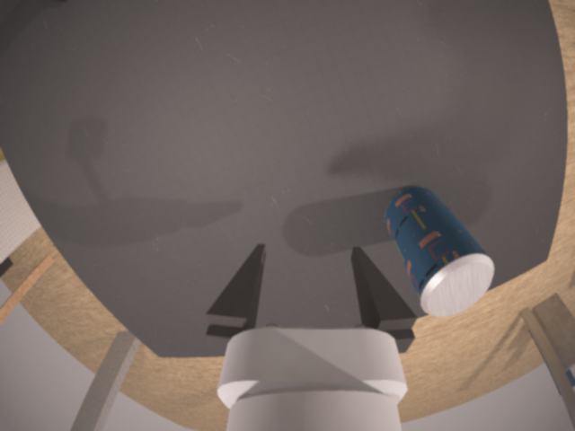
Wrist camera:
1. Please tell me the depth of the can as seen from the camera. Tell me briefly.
Roughly 15.9 cm from the viewpoint.
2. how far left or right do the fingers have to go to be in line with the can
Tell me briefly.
Close to 9.4 cm to the right.
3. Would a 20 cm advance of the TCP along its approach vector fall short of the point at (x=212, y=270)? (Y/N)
N.
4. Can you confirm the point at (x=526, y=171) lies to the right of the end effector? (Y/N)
Y.
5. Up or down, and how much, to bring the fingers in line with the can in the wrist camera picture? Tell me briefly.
Jog 0.2 cm down.
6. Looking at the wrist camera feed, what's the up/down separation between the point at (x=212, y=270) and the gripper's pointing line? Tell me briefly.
The point at (x=212, y=270) is 12.1 cm down.
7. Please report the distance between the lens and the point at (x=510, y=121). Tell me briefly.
19.3 cm or so.
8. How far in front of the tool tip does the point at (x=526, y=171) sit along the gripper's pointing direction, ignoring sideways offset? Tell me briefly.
The point at (x=526, y=171): 10.0 cm.
